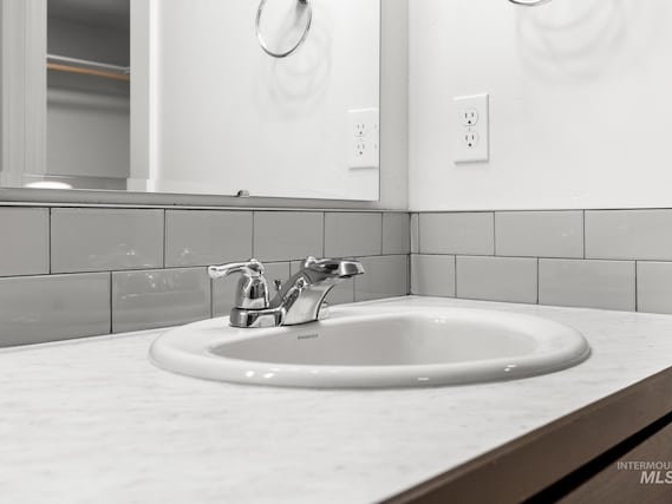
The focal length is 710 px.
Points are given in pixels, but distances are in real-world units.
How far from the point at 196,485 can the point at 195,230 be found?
69cm

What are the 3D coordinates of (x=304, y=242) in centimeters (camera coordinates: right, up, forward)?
(-6, 2, 125)

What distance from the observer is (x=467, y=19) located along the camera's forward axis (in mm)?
1448

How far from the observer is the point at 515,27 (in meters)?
1.37

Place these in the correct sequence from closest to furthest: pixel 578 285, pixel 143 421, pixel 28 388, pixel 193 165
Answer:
pixel 143 421, pixel 28 388, pixel 193 165, pixel 578 285

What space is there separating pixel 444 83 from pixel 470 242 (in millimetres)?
340

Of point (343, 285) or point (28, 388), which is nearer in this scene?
point (28, 388)

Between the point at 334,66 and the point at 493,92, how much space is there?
318mm

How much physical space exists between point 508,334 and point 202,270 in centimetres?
46

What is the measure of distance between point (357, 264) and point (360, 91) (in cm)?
60

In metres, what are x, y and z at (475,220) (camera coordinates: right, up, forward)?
(0.28, 0.06, 1.42)

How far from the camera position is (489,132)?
141cm

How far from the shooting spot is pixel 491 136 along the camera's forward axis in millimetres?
1406

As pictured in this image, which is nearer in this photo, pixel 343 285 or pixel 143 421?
pixel 143 421

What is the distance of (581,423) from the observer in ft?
1.91

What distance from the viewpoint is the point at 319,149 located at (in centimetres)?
134

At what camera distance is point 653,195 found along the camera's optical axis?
121 centimetres

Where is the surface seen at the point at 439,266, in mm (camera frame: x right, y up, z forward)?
(217, -30, 1480)

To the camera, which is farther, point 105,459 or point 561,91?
point 561,91

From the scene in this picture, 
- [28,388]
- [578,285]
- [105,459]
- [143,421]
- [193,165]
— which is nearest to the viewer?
[105,459]

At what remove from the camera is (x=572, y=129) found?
1.30 m

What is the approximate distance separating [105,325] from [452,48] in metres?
0.92

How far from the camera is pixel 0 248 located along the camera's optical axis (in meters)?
0.84
